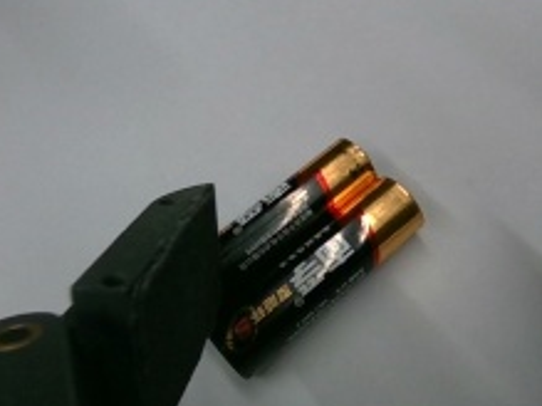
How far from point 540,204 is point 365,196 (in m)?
0.04

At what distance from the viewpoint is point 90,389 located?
0.07m

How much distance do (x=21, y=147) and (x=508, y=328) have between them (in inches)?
5.19

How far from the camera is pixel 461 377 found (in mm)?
100

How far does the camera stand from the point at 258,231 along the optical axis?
0.368ft

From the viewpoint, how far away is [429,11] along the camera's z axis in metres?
0.15

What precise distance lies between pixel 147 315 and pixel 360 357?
0.05 meters

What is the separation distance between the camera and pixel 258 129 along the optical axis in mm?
140

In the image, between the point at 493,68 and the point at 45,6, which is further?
the point at 45,6

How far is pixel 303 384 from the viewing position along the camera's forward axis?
0.350 ft

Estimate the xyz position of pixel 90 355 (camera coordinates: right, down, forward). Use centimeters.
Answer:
(-2.0, 1.8, 6.6)

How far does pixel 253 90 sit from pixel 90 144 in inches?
1.79

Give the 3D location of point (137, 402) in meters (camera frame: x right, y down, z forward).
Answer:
(-0.015, 0.023, 0.067)

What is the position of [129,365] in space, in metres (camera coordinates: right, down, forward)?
(-0.016, 0.019, 0.065)

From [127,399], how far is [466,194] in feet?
0.28

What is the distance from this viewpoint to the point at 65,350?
6.2 cm

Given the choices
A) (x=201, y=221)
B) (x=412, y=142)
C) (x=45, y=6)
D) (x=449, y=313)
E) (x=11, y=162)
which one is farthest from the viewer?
(x=45, y=6)

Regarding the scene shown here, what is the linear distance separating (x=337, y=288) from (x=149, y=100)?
80mm

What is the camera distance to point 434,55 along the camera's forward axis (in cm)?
14.0

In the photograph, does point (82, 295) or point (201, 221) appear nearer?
point (82, 295)

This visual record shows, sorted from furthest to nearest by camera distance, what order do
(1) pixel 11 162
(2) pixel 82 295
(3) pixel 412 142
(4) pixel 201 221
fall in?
(1) pixel 11 162 > (3) pixel 412 142 > (4) pixel 201 221 > (2) pixel 82 295

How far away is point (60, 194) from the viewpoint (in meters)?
0.14
